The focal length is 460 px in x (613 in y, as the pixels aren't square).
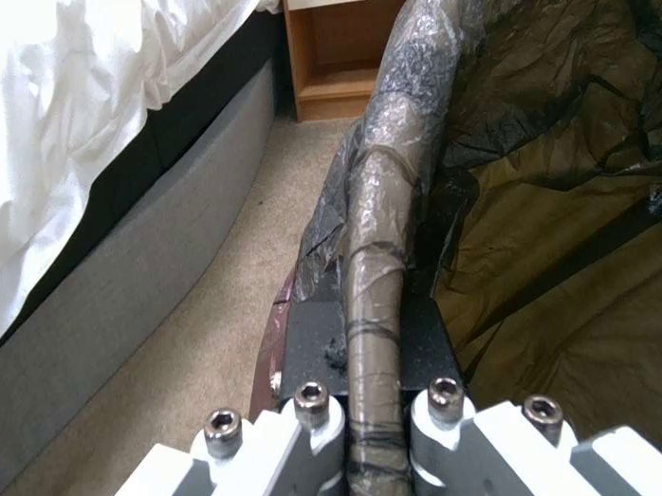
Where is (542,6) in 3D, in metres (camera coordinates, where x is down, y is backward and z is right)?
(-0.056, -0.144, 0.065)

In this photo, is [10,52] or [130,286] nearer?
[10,52]

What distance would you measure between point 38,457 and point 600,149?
0.783m

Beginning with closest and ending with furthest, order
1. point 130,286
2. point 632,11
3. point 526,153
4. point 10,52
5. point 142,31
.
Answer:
point 632,11
point 526,153
point 10,52
point 142,31
point 130,286

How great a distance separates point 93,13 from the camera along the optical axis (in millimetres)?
591

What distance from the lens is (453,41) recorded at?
0.420 ft

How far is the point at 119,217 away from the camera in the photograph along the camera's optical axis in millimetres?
736

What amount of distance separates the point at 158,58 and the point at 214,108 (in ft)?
1.148

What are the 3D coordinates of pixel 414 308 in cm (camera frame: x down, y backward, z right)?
(1.2, -12.3, 2.2)

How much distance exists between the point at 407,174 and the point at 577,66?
0.085 m

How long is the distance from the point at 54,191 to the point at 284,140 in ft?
2.863

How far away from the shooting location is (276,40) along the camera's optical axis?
1408mm

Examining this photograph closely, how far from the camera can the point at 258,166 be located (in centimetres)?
125.0

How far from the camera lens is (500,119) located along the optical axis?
16.5 cm

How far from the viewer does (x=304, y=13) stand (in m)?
1.490

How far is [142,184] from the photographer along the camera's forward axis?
2.594ft

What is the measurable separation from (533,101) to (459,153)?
0.028 metres

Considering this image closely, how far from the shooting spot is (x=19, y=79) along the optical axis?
1.619ft

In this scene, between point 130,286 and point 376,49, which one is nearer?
point 130,286

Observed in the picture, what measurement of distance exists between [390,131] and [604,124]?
10.3cm

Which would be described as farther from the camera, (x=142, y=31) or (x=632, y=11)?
(x=142, y=31)

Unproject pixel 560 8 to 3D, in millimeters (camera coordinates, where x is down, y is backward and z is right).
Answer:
(-56, -146, 72)

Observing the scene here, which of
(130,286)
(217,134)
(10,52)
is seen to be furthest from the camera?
(217,134)
